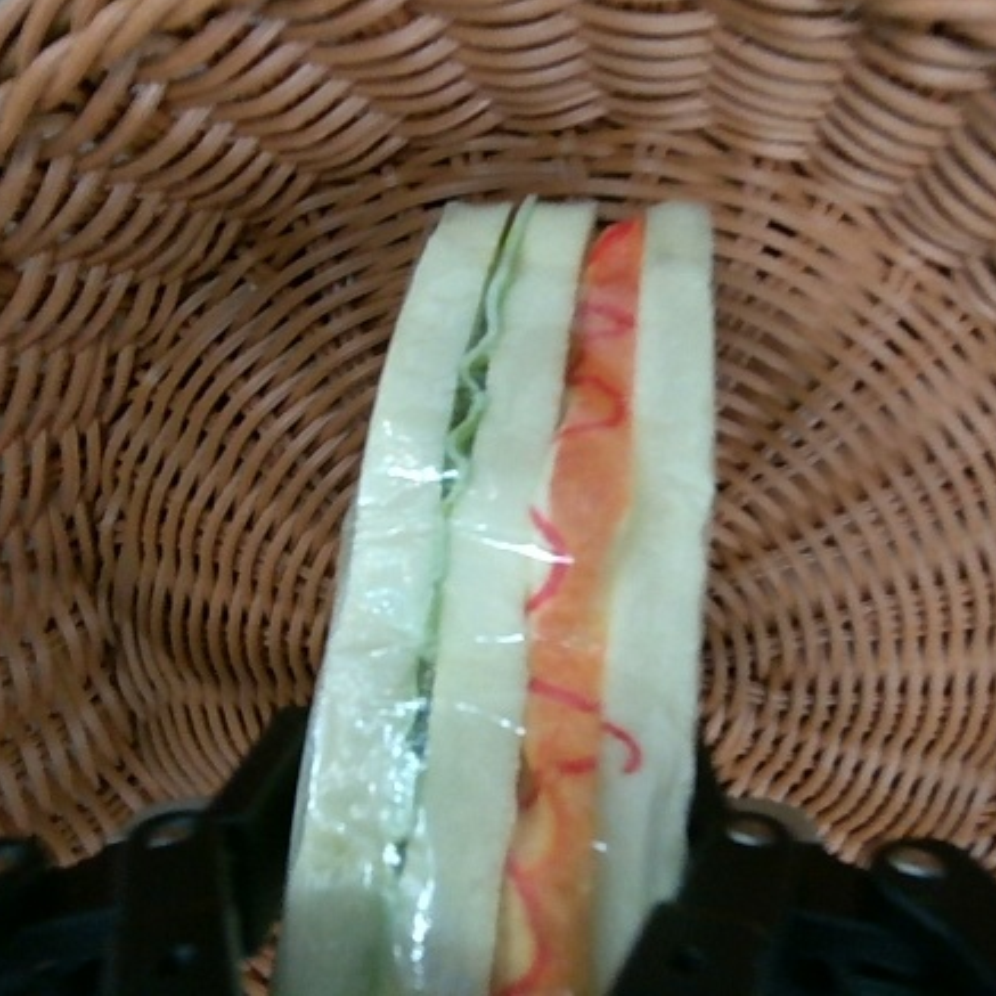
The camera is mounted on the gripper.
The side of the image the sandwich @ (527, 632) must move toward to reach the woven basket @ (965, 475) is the right.
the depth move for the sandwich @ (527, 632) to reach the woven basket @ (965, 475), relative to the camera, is farther
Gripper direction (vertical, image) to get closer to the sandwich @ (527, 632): up.
